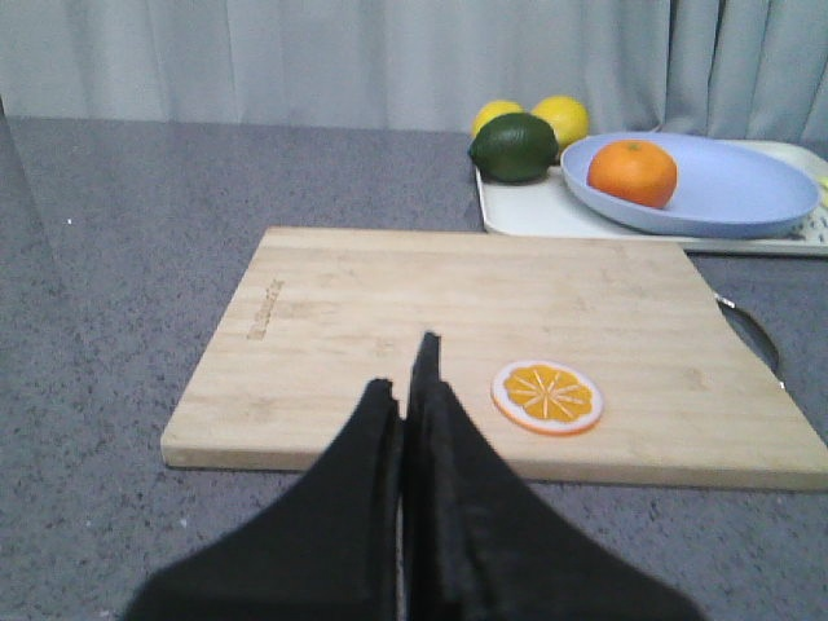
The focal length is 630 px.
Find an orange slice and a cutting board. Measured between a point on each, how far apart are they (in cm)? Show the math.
Orange slice: pixel (545, 395), depth ≈ 33.9 cm
Cutting board: pixel (331, 309), depth ≈ 41.4 cm
Offset across the image ≈ 13.1 cm
Depth offset = 41.4 − 33.9 = 7.5 cm
Straight-line distance = √(offset across the image² + depth offset²) = √(13.1² + 7.5²) = 15.1 cm
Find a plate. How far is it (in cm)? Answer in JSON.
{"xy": [738, 193], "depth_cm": 63.4}
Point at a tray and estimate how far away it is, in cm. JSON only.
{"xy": [536, 210], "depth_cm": 59.9}
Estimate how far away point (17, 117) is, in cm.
81.5
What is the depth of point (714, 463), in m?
0.31
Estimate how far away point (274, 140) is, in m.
0.77
